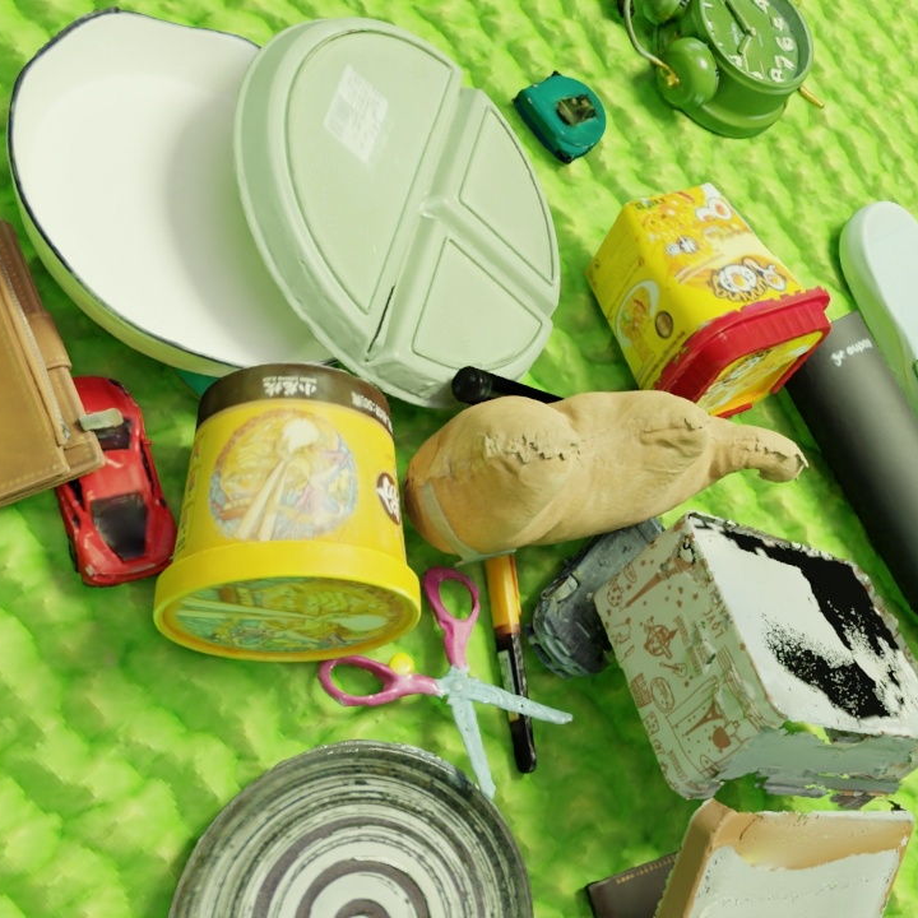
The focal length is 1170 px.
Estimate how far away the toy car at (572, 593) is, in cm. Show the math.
Edges: (630, 526), (566, 678)
Actual size parallel to the image plane ~ 9.5 cm
Size in the image = sqrt((630 - 566)**2 + (678 - 526)**2) = 165 px
Depth = focal length * actual size / size in the image = 1170 * 9.5 / 165 = 67.4 cm
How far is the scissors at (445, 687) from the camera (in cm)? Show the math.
Edges: (430, 567), (565, 723)
Actual size parallel to the image plane ~ 10.8 cm
Size in the image = sqrt((565 - 430)**2 + (723 - 567)**2) = 206 px
Depth = focal length * actual size / size in the image = 1170 * 10.8 / 206 = 61.3 cm
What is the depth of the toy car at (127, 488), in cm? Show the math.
Edges: (79, 375), (131, 582)
Actual size parallel to the image plane ~ 10.2 cm
Size in the image = sqrt((131 - 79)**2 + (582 - 375)**2) = 213 px
Depth = focal length * actual size / size in the image = 1170 * 10.2 / 213 = 56.0 cm
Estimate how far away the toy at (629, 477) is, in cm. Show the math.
Edges: (412, 523), (796, 444)
Actual size parallel to the image plane ~ 21.2 cm
Size in the image = sqrt((796 - 412)**2 + (523 - 444)**2) = 392 px
Depth = focal length * actual size / size in the image = 1170 * 21.2 / 392 = 63.3 cm
